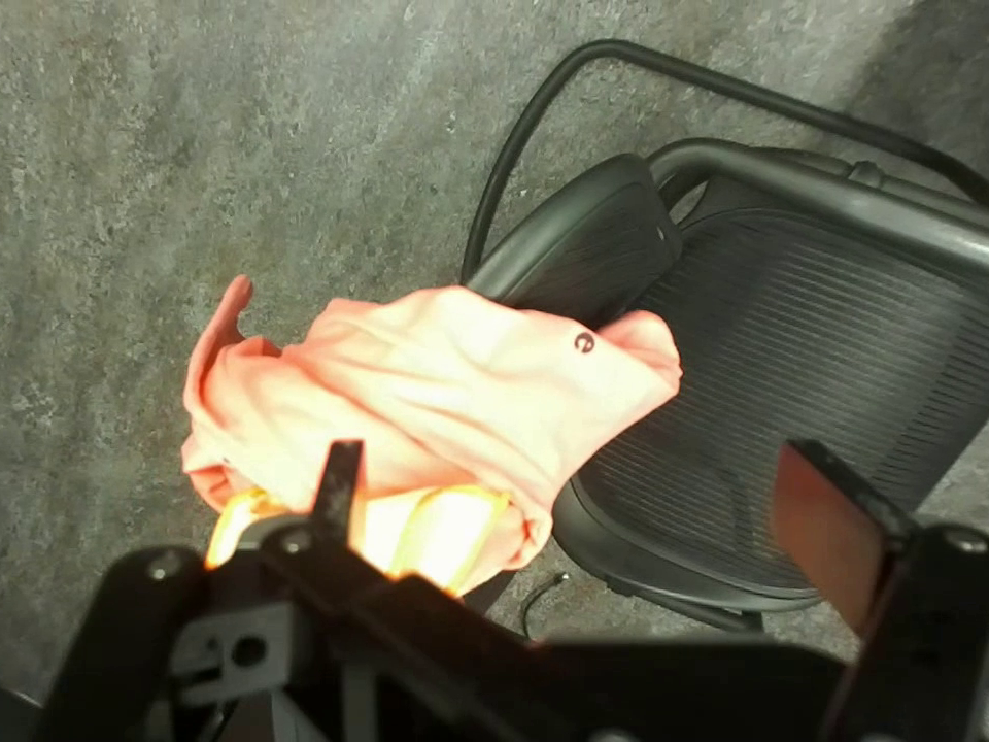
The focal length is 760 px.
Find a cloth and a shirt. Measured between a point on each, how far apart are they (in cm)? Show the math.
Cloth: at (451, 537), depth ≈ 35.2 cm
Shirt: at (456, 392), depth ≈ 36.1 cm
Difference in the image plane ≈ 6.8 cm
Depth difference = 36.1 - 35.2 = 0.9 cm
Straight-line distance = √(difference in the image plane² + depth difference²) = √(6.8² + 0.9²) = 6.9 cm
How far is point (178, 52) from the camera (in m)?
1.313
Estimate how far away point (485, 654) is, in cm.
8.5
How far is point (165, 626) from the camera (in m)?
0.096
